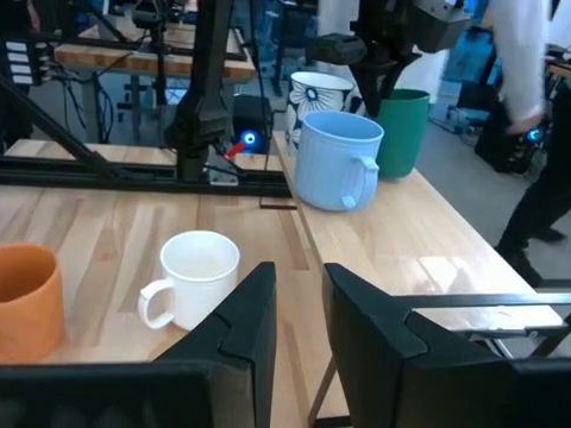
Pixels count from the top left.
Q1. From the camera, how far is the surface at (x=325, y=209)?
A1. Depth: 42.8cm.

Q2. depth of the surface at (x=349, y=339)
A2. Close to 8.7cm.

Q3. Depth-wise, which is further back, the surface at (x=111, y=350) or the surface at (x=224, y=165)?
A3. My answer is the surface at (x=224, y=165).

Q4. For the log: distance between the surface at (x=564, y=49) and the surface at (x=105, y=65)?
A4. About 399.2cm.

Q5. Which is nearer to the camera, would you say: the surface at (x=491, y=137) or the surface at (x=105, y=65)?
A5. The surface at (x=105, y=65), by the look of it.

